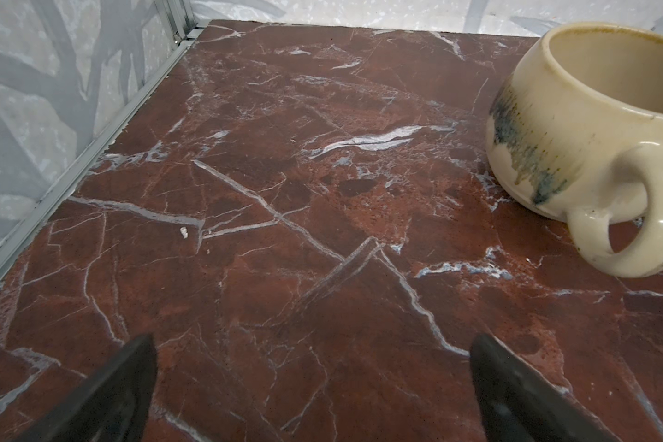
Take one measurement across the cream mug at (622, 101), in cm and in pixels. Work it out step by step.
Real size ≈ 11.5 cm
Endpoints: (568, 227), (653, 32)
Size in the image = sqrt((653 - 568)^2 + (227 - 32)^2) = 213 px
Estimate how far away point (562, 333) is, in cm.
16.1
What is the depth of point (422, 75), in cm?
31.2
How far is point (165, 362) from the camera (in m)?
0.158
